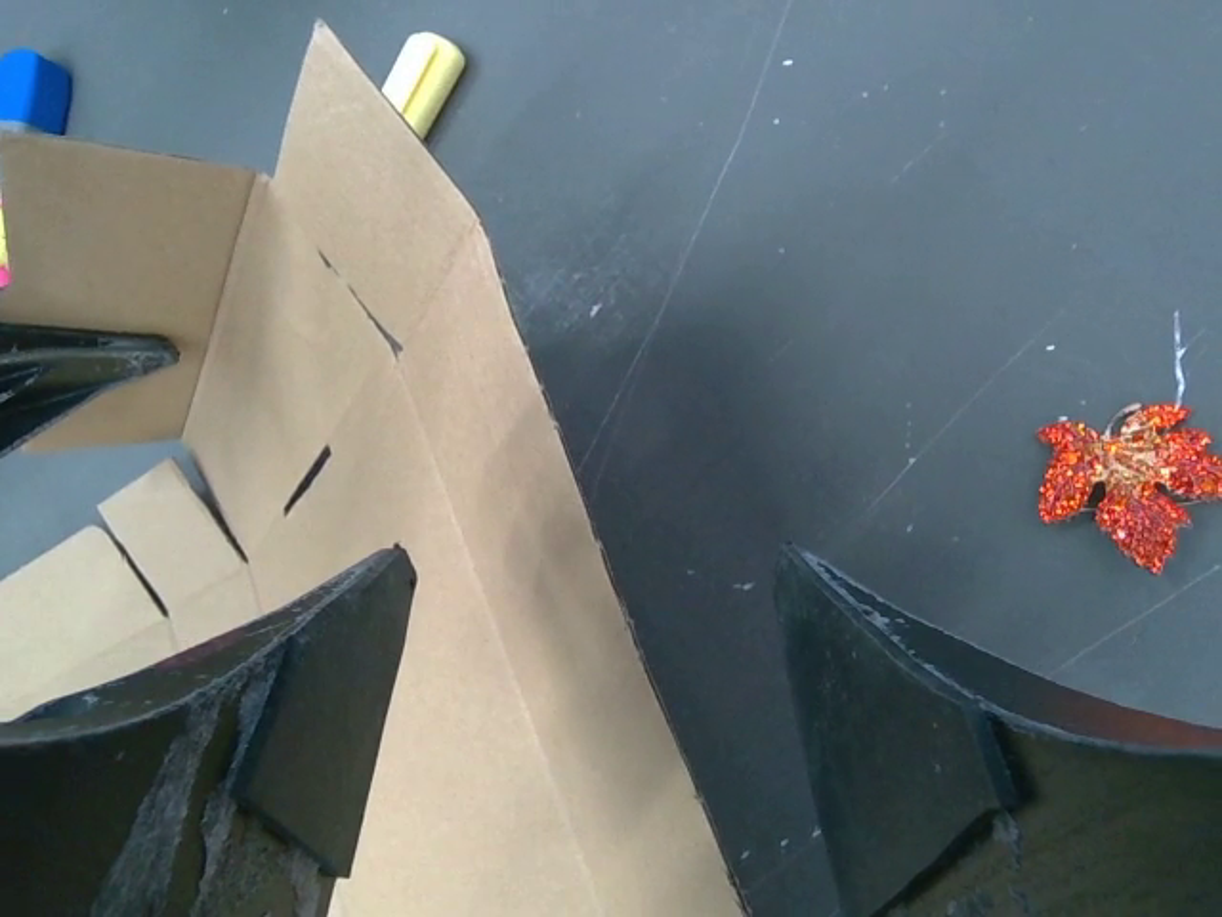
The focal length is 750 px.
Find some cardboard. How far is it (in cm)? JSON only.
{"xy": [354, 400], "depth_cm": 22.2}
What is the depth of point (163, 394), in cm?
29.2
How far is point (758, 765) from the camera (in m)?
0.240
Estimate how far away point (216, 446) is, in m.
0.307
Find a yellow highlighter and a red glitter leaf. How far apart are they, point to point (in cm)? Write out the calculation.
Yellow highlighter: at (426, 71), depth ≈ 29.9 cm
Red glitter leaf: at (1148, 463), depth ≈ 19.9 cm
Gap in the image plane ≈ 26.9 cm
Depth gap = 29.9 - 19.9 = 10.0 cm
Distance = √(gap in the image plane² + depth gap²) = √(26.9² + 10.0²) = 28.7 cm
